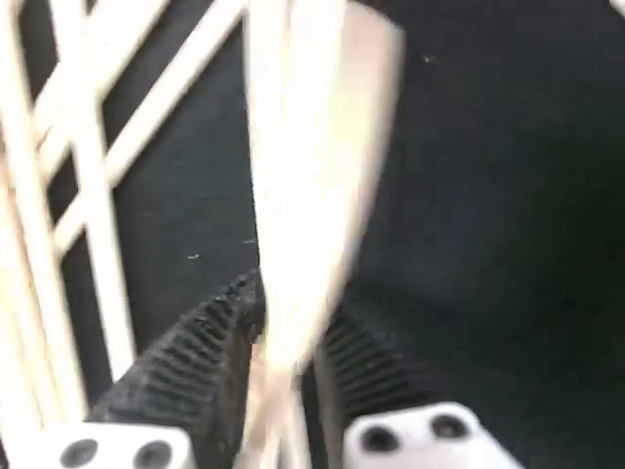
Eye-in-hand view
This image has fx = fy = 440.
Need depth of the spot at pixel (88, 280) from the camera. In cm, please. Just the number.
12.2
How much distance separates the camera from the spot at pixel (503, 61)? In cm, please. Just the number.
11.1
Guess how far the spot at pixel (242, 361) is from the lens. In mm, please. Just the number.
109
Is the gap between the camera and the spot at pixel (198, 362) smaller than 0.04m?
No.
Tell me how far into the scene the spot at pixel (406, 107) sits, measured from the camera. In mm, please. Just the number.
114
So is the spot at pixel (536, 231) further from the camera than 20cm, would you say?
No.
